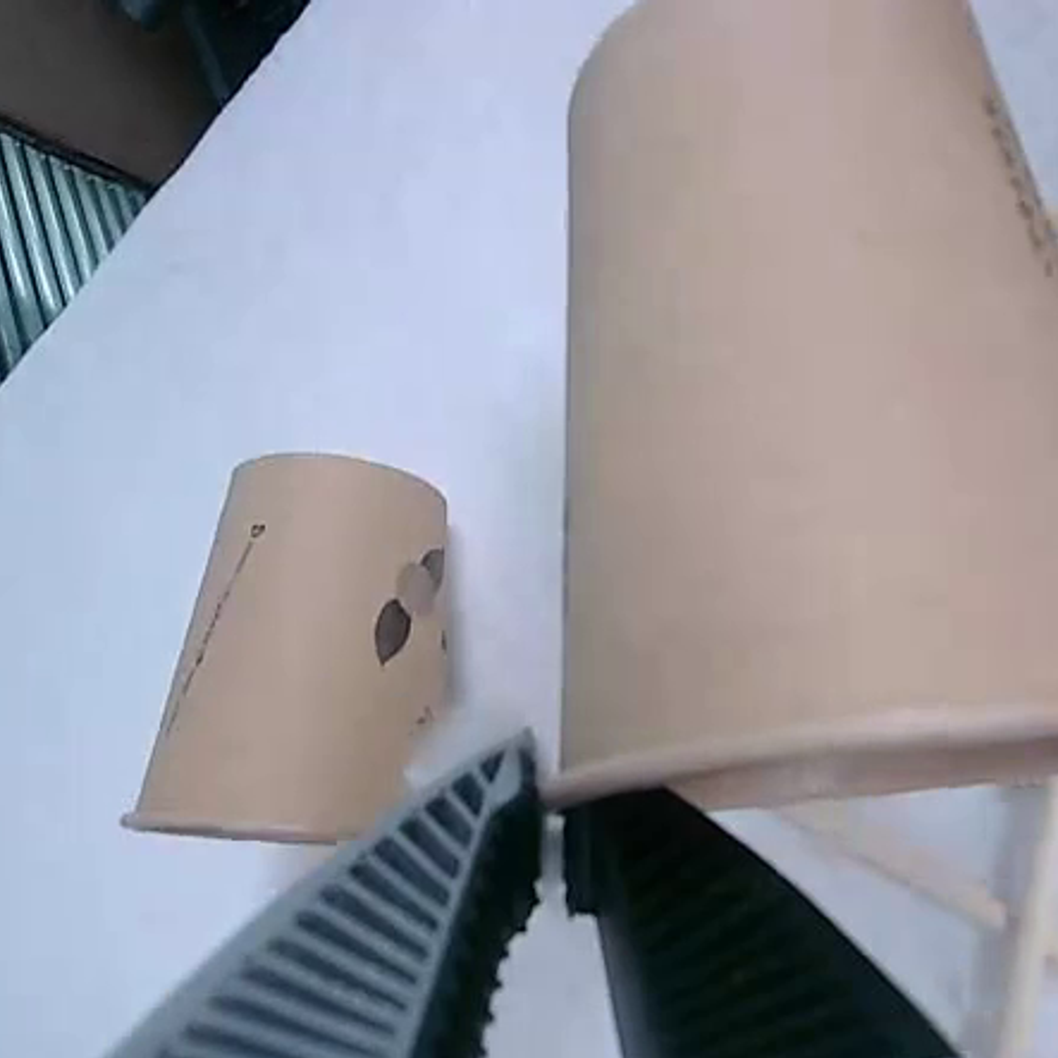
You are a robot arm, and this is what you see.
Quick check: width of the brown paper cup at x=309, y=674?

approx. 5.7 cm

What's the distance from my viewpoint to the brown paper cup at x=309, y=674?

approx. 22.5 cm

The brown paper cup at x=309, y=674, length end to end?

approx. 8.5 cm

